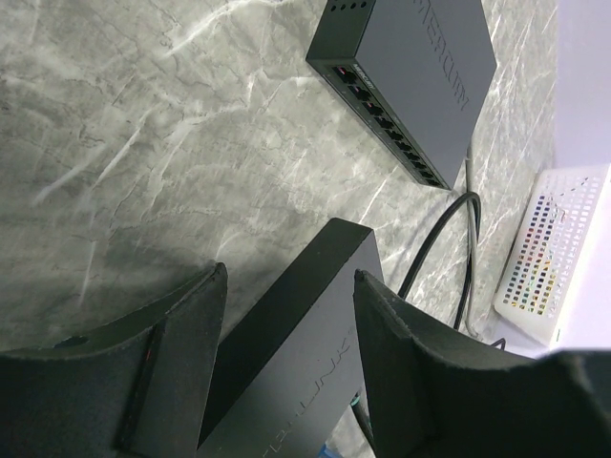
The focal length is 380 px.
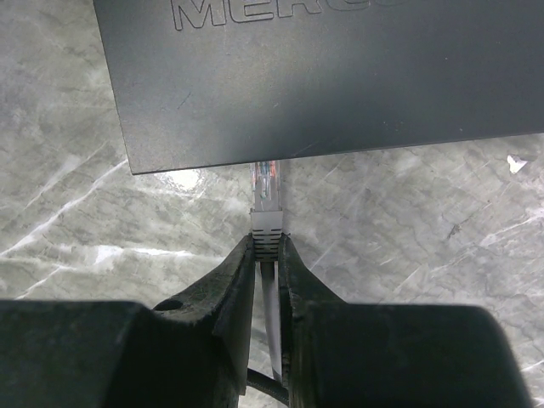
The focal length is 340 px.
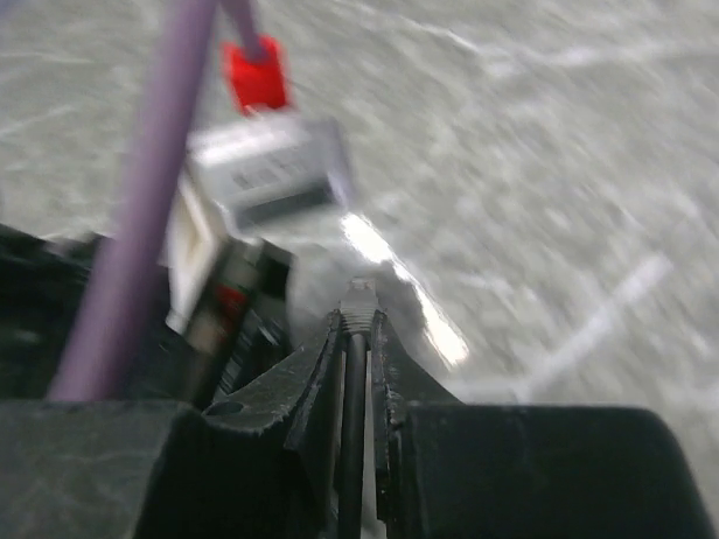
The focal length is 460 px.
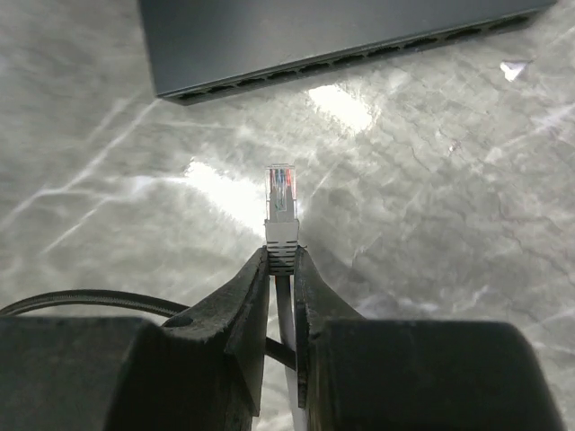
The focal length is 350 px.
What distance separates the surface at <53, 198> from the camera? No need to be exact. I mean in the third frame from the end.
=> About 0.15 metres.
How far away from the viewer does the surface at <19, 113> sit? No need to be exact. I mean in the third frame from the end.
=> About 0.14 metres.
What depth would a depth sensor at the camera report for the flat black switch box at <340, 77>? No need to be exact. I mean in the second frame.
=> About 0.11 metres.
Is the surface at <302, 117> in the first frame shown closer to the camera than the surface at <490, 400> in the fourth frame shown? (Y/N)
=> N.
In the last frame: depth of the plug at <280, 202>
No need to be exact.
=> About 0.15 metres.
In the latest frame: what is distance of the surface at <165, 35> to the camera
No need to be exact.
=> About 0.15 metres.
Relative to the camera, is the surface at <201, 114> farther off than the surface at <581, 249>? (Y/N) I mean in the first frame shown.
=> N.
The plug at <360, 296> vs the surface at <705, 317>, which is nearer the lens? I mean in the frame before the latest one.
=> The plug at <360, 296>.
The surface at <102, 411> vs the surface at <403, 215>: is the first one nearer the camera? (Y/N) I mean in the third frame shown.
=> Y.
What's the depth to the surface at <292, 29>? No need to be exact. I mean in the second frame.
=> About 0.10 metres.
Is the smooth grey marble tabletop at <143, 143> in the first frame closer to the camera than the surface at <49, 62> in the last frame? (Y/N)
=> Y.
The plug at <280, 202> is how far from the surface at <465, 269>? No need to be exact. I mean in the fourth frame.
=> About 0.09 metres.
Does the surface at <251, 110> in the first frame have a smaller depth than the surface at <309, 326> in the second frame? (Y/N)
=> N.
